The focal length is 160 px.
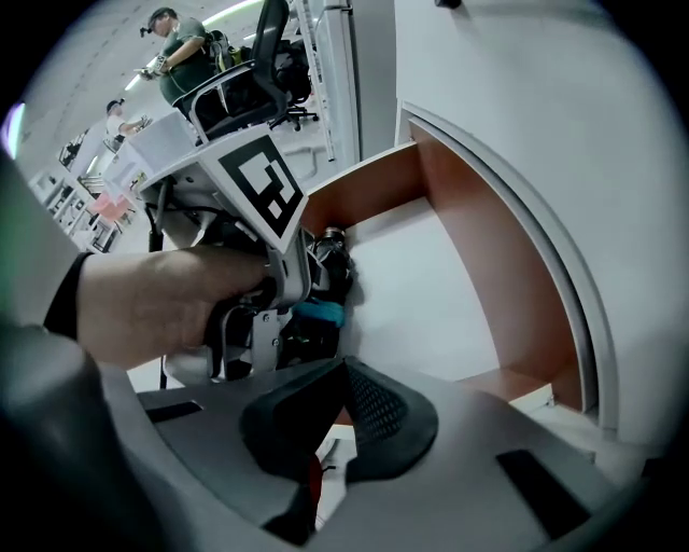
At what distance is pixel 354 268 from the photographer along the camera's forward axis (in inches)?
10.15

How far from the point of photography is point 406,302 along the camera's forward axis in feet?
0.669

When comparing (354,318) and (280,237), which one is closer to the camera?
(280,237)

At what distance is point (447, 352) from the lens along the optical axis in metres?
0.161

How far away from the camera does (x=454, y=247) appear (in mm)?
195

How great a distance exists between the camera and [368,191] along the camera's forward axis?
0.747ft

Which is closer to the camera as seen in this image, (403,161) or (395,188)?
(403,161)

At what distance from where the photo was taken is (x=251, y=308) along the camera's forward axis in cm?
11.3

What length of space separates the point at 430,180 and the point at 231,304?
26.3cm

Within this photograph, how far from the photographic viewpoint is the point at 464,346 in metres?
0.153

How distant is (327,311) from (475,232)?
18.7cm

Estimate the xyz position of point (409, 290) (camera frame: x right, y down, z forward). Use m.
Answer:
(0.086, 0.017, 0.207)

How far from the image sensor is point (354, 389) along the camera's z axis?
0.239 ft

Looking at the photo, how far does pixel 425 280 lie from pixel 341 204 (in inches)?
6.67

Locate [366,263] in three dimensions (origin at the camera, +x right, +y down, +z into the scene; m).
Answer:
(0.034, -0.022, 0.251)

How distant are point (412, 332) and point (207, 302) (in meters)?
0.213

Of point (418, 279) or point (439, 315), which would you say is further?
point (418, 279)

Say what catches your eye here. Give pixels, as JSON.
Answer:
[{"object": "umbrella", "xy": [322, 270]}, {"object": "person", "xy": [178, 49]}]
